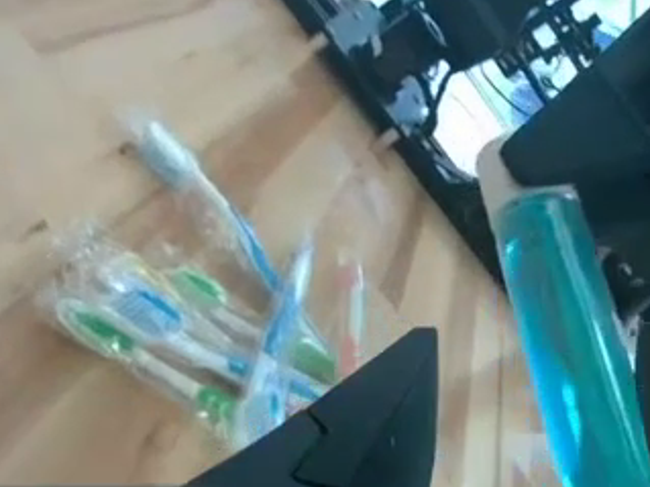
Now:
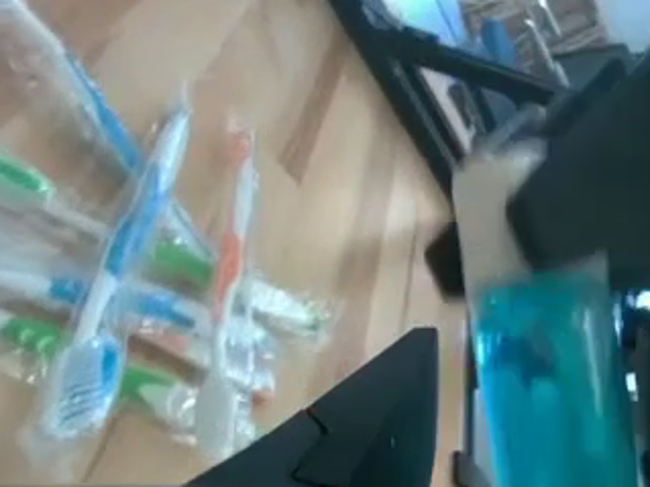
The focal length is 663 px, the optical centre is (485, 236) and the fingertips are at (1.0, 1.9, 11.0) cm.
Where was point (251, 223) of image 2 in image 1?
[362, 331]
